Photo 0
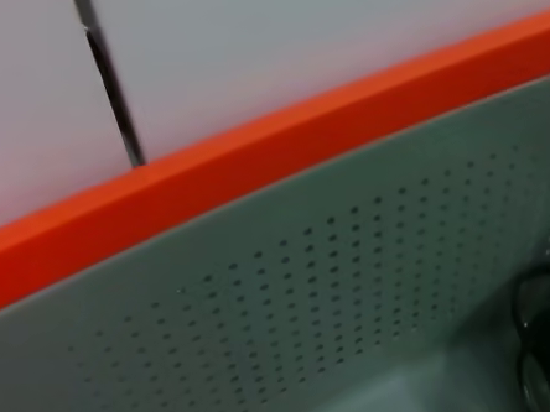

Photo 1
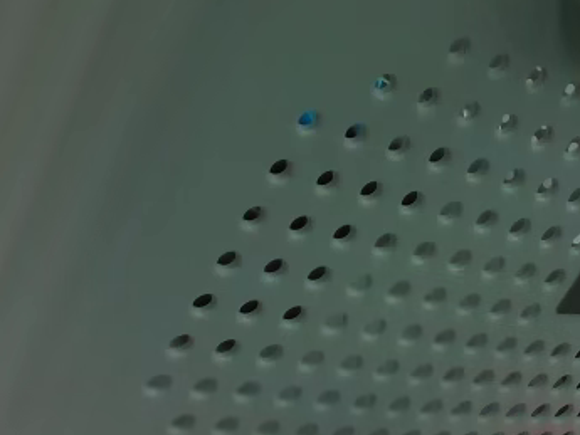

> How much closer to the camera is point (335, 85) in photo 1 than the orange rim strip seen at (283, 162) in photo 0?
0.079 m.
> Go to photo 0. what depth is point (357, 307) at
0.327 m.
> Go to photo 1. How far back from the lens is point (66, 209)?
0.165 m.
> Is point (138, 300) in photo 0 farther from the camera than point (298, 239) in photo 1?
Yes.
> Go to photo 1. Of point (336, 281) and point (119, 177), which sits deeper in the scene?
Point (336, 281).
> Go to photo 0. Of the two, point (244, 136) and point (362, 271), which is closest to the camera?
Point (244, 136).
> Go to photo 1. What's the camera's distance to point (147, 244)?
0.173 m.
